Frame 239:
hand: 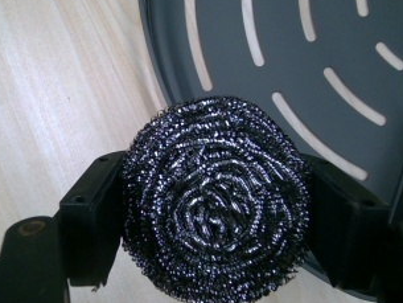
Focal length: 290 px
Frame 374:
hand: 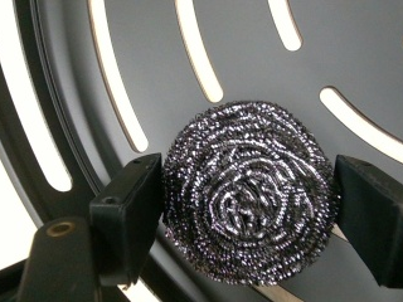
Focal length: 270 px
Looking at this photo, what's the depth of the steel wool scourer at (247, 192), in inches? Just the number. 2.8
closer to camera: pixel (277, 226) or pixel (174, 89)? pixel (277, 226)
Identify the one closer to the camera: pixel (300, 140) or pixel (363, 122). pixel (300, 140)
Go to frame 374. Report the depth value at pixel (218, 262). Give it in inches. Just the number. 2.9
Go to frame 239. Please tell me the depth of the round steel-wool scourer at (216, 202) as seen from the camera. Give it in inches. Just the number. 2.6
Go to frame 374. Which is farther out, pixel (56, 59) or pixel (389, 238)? pixel (56, 59)
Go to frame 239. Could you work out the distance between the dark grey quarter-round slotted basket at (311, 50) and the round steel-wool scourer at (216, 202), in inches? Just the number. 7.1
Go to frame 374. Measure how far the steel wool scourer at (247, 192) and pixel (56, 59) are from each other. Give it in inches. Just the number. 4.4
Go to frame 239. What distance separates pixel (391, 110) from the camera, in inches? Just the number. 8.2
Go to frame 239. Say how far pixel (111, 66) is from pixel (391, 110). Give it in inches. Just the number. 7.8
